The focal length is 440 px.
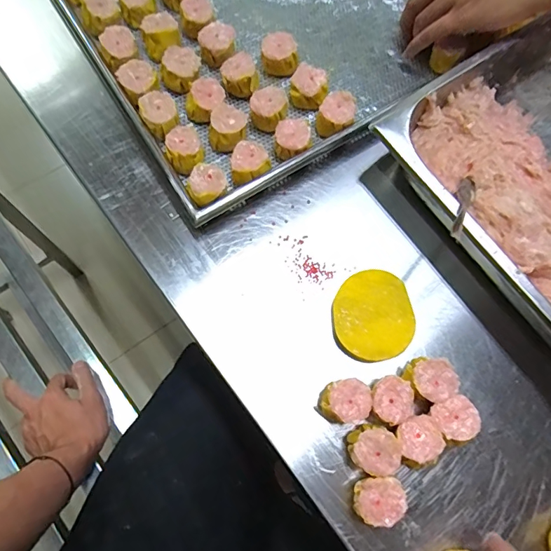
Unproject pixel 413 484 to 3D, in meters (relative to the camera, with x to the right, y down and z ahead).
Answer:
(0.116, 0.175, 0.371)

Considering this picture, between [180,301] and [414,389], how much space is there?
0.218 metres

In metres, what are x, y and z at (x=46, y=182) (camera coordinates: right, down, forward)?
(-0.701, -0.285, 1.351)

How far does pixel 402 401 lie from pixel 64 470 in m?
0.352

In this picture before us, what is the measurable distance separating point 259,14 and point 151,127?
0.684 feet

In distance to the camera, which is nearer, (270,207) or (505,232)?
(505,232)

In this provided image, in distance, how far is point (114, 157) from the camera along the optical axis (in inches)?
17.74

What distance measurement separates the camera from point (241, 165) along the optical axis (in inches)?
16.53

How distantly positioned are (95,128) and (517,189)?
0.423m

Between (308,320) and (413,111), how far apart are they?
21.9 centimetres

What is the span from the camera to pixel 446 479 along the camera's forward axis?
374 millimetres

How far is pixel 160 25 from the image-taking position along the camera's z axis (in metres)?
0.471

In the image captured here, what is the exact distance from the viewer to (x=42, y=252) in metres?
1.076

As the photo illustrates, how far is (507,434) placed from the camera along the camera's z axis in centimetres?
38.9

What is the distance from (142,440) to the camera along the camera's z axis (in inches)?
18.90

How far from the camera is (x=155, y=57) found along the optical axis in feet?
1.548

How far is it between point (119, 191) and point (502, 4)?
0.405 meters

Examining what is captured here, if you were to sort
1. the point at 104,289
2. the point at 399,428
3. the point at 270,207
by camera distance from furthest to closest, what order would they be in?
the point at 104,289
the point at 270,207
the point at 399,428

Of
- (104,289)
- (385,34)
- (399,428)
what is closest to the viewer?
(399,428)

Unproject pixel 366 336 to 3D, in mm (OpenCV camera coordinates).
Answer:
(82, 55, 394)

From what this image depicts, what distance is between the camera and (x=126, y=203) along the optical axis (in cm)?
43.3

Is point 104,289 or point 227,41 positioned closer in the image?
point 227,41

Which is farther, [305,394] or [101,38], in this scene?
[101,38]
